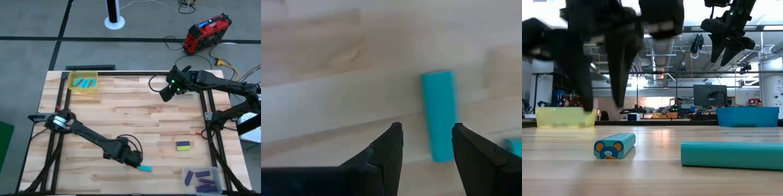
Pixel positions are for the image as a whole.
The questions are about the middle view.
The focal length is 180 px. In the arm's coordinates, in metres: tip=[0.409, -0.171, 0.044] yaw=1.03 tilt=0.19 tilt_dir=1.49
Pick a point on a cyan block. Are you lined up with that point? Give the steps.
Cyan block: pixel (439, 115)
Spot straight below the gripper: (415, 107)
Gap right in the image ≈ 0.017 m
Gap up in the image ≈ -0.004 m
Image right, in the arm's axes = (cos(yaw), sin(yaw)) = (cos(1.03), sin(1.03)) = (0.515, 0.857)
Image up, in the arm's axes = (-sin(yaw), cos(yaw)) = (-0.857, 0.515)
Move = gap right · image right + gap up · image up = 0.017 · (0.515, 0.857) + (-0.004) · (-0.857, 0.515) = (0.012, 0.013) m
Target = tip + move = (0.409, -0.171) + (0.012, 0.013) = (0.421, -0.158) m
Length of the move = √(0.012² + 0.013²) = 0.018 m
Lined up (within 0.02 m)? 0.018 < 0.02, so yes
